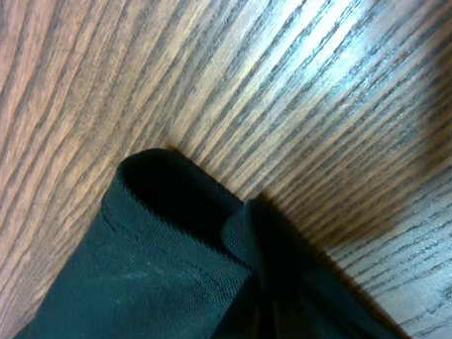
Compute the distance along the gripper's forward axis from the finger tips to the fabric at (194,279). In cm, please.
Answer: 1.4
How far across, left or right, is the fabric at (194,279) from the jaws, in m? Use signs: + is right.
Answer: -0.024
